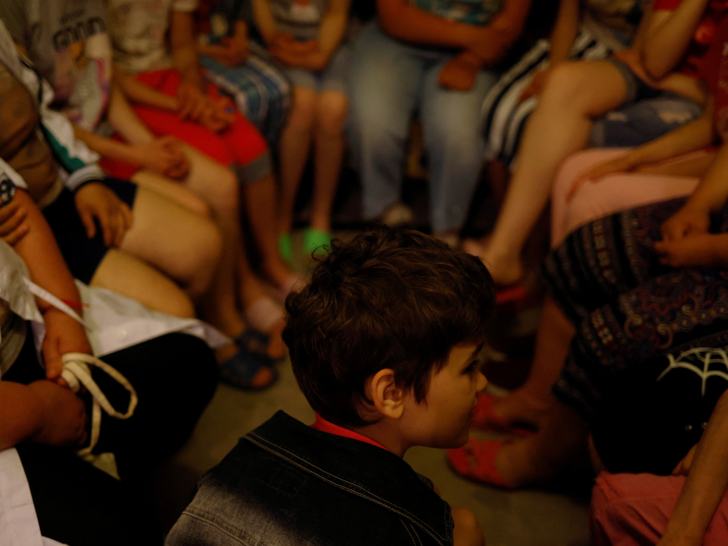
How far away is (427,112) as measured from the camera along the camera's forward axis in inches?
65.5

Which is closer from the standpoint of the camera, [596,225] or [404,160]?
[596,225]

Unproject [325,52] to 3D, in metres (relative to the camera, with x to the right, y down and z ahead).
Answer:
(-0.12, -0.69, 1.73)

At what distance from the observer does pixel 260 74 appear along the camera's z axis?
5.39ft

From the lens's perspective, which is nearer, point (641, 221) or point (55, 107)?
point (641, 221)

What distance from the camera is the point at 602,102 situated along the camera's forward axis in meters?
1.36

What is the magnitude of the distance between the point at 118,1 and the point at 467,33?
0.95 metres

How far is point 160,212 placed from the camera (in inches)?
45.0

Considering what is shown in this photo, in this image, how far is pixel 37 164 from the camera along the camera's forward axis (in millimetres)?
1011

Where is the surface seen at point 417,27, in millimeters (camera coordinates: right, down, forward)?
(160, -734, 1662)

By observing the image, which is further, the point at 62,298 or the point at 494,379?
the point at 494,379

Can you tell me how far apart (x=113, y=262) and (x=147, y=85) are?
0.68 m

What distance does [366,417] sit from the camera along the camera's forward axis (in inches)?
28.7

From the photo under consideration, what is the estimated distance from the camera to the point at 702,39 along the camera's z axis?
1.26 metres

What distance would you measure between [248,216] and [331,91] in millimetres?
458

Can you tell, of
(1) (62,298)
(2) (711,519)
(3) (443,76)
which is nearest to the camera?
(2) (711,519)

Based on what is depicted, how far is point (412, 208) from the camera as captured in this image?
2.03 meters

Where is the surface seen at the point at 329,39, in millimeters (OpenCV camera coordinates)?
(-108, -728, 1736)

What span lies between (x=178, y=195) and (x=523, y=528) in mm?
1015

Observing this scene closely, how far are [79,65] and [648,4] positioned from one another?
4.70ft

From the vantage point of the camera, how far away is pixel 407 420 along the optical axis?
72cm

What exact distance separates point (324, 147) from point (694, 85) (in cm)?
101

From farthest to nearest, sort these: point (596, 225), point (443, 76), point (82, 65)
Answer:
1. point (443, 76)
2. point (82, 65)
3. point (596, 225)
